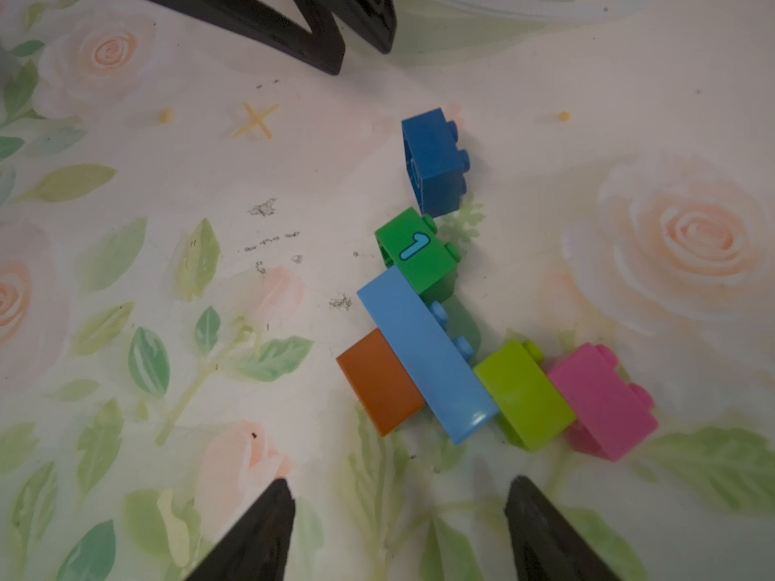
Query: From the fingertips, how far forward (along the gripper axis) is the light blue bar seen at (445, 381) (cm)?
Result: 2.8 cm.
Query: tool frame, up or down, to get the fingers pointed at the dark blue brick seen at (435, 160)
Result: Up.
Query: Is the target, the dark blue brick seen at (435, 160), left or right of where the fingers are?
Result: Right.
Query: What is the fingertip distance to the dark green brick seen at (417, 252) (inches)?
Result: 3.1 in.
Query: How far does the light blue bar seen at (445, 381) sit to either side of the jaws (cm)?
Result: 1.5 cm right.
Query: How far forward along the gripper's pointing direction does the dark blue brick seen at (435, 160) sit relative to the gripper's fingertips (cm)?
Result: 9.0 cm.
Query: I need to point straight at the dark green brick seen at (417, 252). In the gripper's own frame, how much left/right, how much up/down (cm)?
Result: 0.6 cm right, 4.7 cm up.
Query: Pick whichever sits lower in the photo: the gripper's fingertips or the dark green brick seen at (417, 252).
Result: The gripper's fingertips.
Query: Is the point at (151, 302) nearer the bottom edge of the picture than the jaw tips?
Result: No.
